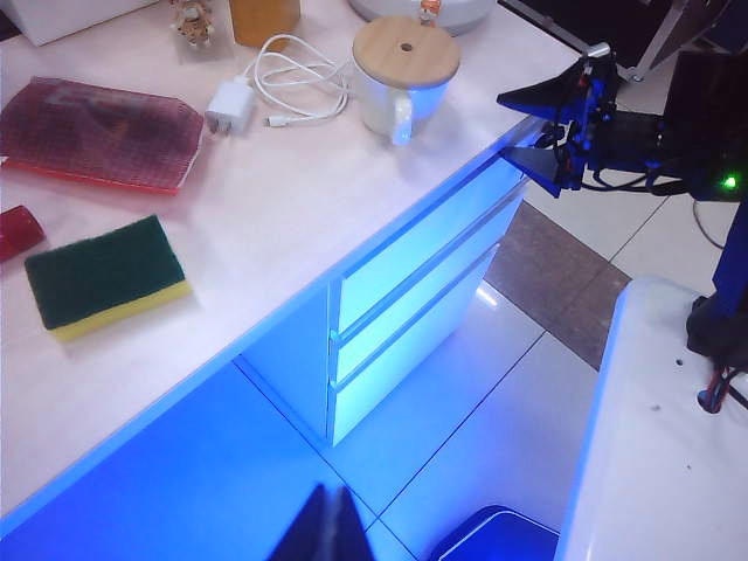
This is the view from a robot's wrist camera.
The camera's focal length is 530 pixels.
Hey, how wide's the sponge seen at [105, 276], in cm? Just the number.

6.9

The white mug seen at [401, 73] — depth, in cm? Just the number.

49.3

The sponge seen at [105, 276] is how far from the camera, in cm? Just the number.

40.8

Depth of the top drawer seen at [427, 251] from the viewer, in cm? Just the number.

66.5

